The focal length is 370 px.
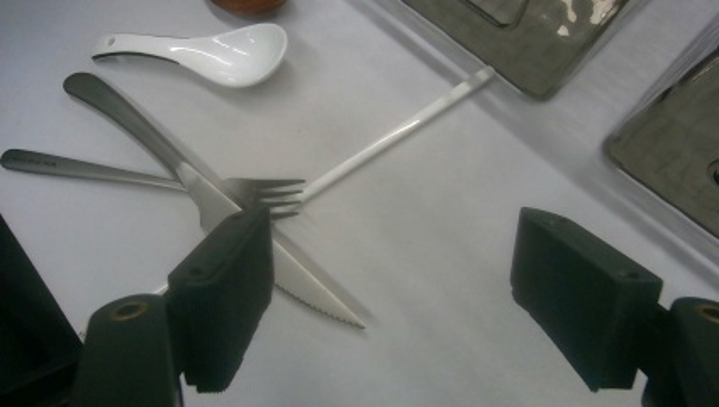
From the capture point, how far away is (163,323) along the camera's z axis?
6.1cm

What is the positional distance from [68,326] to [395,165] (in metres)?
0.192

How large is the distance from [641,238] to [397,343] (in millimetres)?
131

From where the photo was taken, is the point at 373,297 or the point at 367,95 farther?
the point at 367,95

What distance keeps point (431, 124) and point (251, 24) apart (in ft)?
0.433

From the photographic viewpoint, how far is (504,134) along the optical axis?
0.201m

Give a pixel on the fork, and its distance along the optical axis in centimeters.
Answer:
(155,180), 20.2 centimeters

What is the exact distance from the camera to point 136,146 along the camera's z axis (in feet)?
0.699

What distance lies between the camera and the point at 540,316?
87 millimetres

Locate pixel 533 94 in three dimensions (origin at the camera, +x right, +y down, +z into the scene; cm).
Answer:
(9.6, -6.0, 20.2)

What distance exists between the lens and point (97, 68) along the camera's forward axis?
0.756 ft

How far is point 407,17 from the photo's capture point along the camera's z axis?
0.741 feet

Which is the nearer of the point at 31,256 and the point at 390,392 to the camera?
the point at 390,392

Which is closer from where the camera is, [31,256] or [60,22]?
[31,256]

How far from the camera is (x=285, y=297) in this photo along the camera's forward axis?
7.27 inches

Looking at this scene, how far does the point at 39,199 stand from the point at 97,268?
0.058 metres

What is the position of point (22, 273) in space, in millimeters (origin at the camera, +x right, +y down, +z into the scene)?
(-183, 38, 200)

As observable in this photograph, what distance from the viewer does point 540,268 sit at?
87mm
